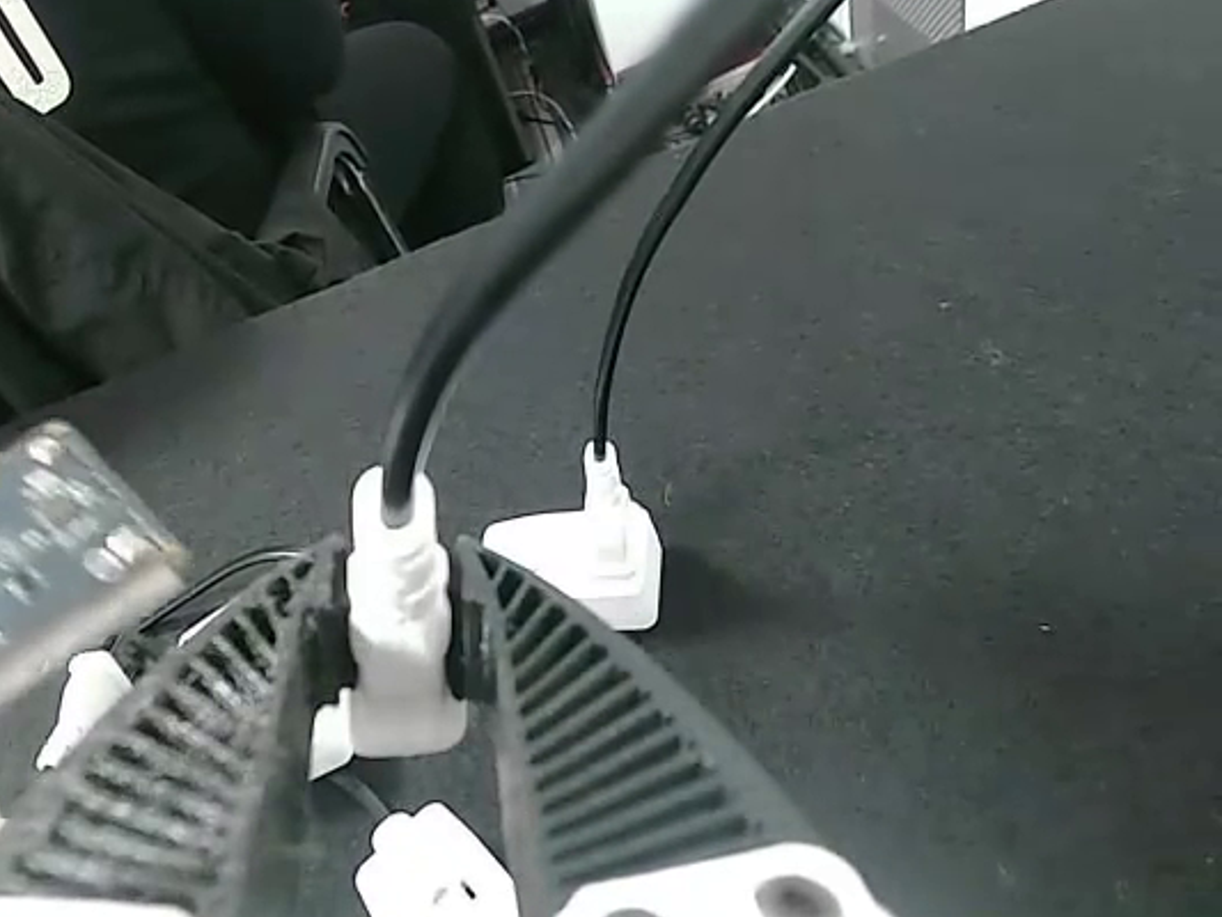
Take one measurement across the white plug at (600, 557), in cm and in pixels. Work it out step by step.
Physical size ≈ 3.8 cm
Endpoints: (562, 511), (655, 622)
Apparent size = sqrt((655 - 562)^2 + (622 - 511)^2) = 145 px
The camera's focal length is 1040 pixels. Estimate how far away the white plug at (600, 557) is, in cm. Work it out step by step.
Depth = focal length * physical size / apparent size = 1040 * 3.8 / 145 = 27.3 cm
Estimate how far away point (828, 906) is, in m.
0.08
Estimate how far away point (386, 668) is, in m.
0.13
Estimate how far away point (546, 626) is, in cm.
11.7
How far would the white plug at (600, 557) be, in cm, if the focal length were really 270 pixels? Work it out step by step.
Depth = focal length * physical size / apparent size = 270 * 3.8 / 145 = 7.1 cm
